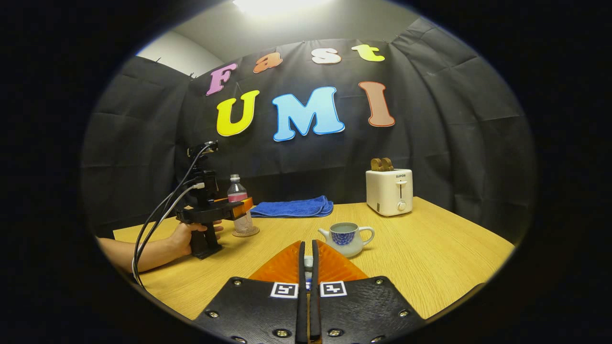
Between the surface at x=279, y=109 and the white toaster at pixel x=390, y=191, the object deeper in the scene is the surface at x=279, y=109.
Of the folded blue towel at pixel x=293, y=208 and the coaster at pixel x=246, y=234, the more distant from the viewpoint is the folded blue towel.
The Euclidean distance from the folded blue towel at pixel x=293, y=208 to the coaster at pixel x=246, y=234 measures 24.7 cm.
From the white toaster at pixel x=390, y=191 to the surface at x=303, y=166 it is 41.5 cm.
